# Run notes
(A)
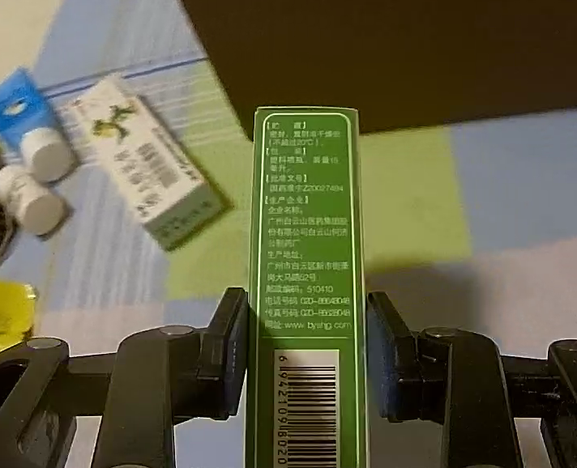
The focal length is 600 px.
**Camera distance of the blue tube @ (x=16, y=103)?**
40.8 cm

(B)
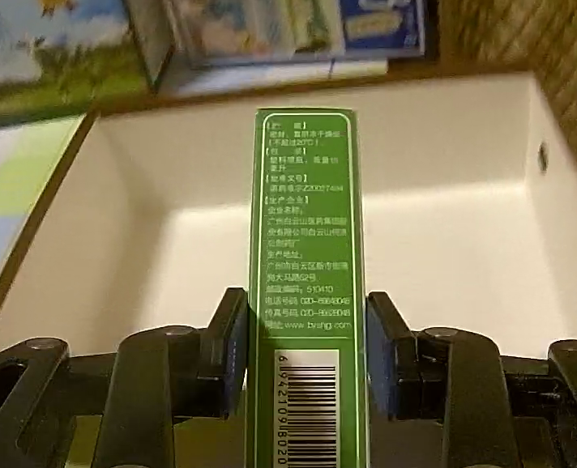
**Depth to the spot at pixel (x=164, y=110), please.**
45.1 cm

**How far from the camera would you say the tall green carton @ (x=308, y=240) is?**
14.3 cm

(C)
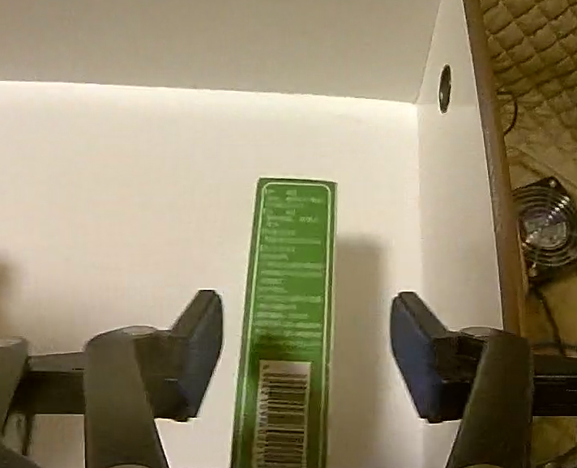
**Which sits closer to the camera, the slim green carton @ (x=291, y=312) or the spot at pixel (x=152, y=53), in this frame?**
the slim green carton @ (x=291, y=312)

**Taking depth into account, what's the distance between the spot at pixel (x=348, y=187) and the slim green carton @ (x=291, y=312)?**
10.8 cm

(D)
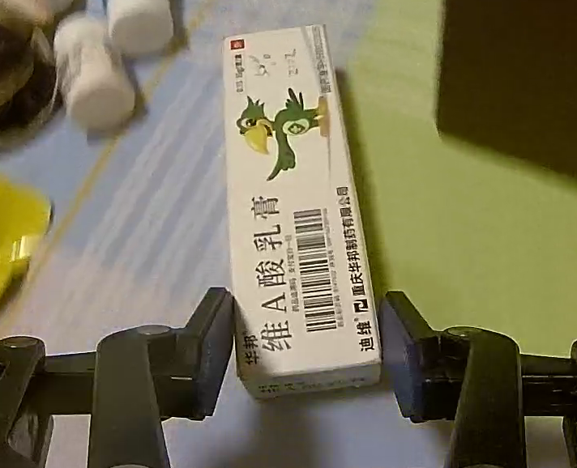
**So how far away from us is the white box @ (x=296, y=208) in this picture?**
16.0 cm

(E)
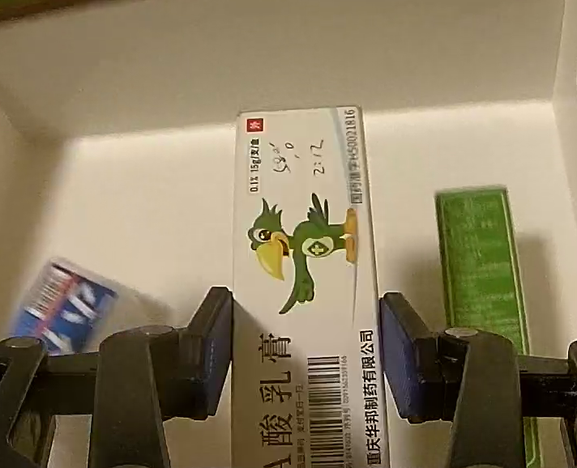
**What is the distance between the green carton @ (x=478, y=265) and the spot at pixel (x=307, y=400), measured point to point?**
11.6 cm

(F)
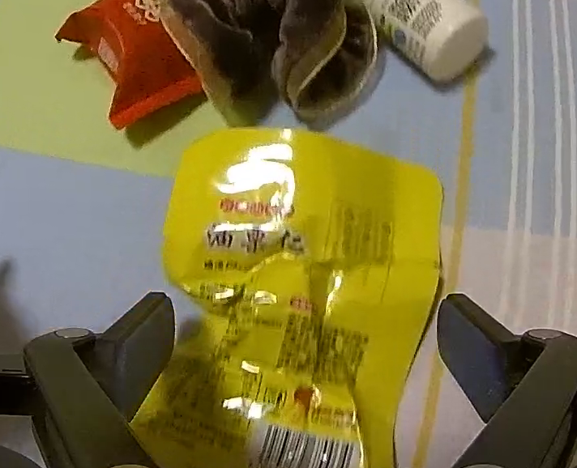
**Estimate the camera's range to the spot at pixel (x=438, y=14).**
17.5 cm

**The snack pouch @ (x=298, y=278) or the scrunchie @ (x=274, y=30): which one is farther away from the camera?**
the scrunchie

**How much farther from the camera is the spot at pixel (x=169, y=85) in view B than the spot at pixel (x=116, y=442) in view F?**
62.1 cm

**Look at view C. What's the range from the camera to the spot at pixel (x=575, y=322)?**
59.4 cm

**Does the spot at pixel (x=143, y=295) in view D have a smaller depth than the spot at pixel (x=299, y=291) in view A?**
nope

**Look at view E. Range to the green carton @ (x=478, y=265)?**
22.1 cm

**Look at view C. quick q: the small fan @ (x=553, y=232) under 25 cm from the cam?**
nope

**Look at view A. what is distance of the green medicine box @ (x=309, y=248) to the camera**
14.3 cm

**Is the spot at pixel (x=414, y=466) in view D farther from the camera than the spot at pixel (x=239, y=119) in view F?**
nope

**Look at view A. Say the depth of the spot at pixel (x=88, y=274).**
31.9 cm

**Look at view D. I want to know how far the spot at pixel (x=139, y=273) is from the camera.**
20.7 cm

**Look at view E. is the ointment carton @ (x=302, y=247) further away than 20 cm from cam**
nope

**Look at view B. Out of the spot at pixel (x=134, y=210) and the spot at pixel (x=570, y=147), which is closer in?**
the spot at pixel (x=570, y=147)

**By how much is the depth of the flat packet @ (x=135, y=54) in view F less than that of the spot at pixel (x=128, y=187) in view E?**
15.8 cm

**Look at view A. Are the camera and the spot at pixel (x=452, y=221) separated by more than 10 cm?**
yep

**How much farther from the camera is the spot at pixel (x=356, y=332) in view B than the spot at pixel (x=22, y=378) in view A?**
5.2 cm

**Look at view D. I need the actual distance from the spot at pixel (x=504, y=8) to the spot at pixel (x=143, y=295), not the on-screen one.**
14.5 cm

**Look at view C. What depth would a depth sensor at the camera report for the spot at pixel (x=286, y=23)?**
27.4 cm

